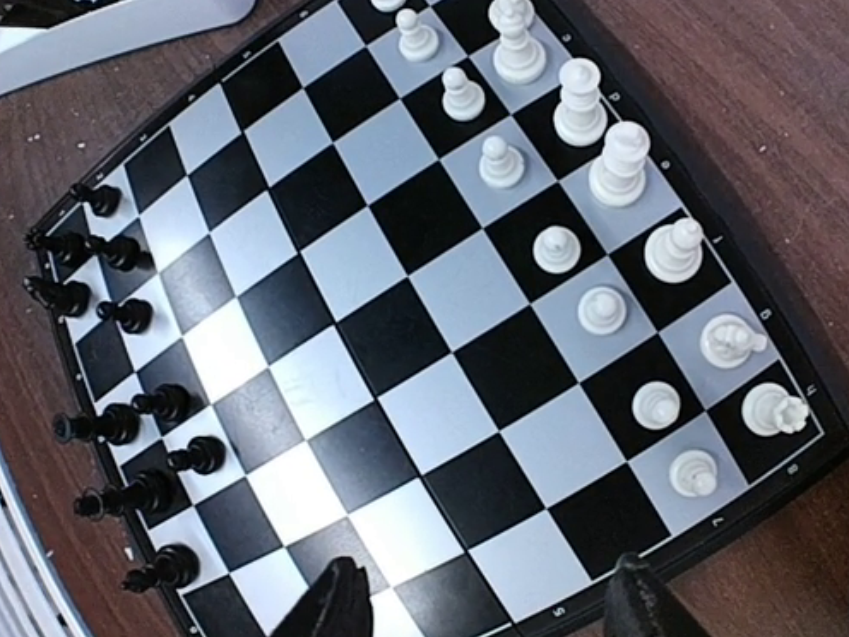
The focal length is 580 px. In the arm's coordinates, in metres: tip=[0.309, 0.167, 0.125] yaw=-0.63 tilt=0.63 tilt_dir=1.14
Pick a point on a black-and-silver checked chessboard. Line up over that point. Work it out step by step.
Black-and-silver checked chessboard: pixel (404, 387)
Spot straight below the gripper: (527, 492)
Error right in the image: about -0.042 m
Error up in the image: about 0.037 m
Image right, in the arm's axes = (cos(yaw), sin(yaw)) = (cos(-0.63), sin(-0.63)) = (0.808, -0.589)
Image up, in the arm's axes = (-sin(yaw), cos(yaw)) = (0.589, 0.808)
Move = error right * image right + error up * image up = -0.042 * (0.808, -0.589) + 0.037 * (0.589, 0.808) = (-0.012, 0.055) m
Target = tip + move = (0.309, 0.167) + (-0.012, 0.055) = (0.297, 0.222) m
Length of the move = sqrt((-0.012)^2 + 0.055^2) = 0.056 m
Lined up before moving (within 0.02 m)? 0.056 >= 0.02, so no
